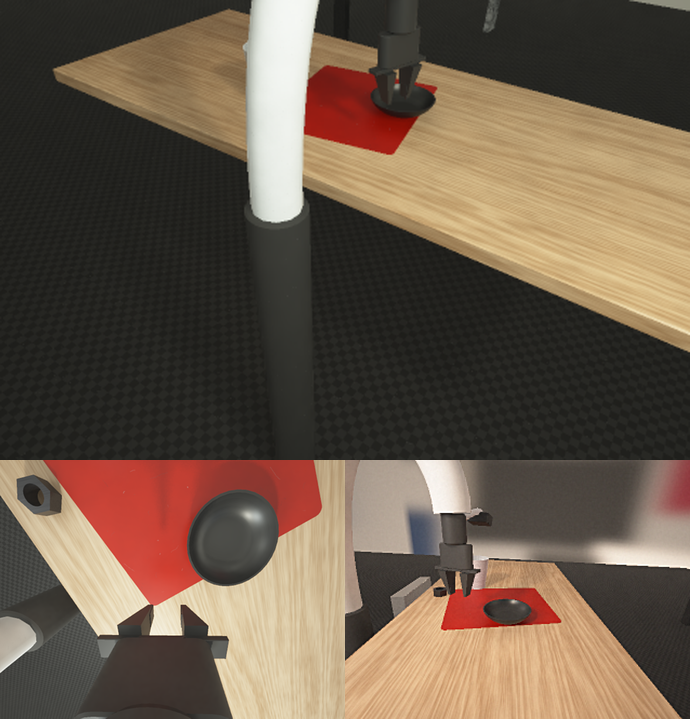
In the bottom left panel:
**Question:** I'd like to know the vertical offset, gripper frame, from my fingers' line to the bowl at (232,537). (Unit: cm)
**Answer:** Up: 8.2 cm

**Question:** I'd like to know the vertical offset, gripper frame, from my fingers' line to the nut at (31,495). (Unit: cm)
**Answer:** Up: 13.4 cm

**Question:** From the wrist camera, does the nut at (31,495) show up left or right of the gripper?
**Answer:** Left

